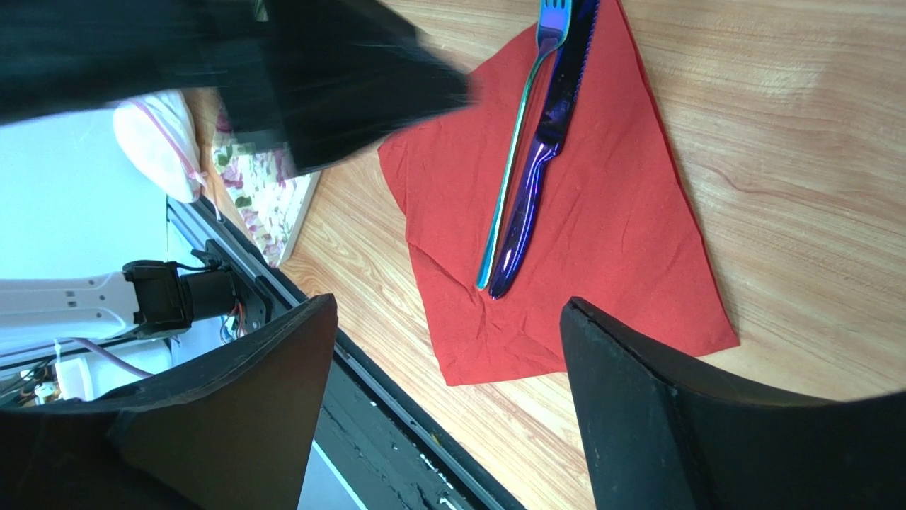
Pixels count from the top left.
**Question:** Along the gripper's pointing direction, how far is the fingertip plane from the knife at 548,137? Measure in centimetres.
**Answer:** 13 centimetres

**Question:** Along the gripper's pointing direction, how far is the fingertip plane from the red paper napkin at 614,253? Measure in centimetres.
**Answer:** 7 centimetres

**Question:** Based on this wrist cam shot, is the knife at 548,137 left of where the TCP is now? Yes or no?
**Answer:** No

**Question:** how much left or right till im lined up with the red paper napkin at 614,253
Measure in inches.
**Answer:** 4 inches to the right

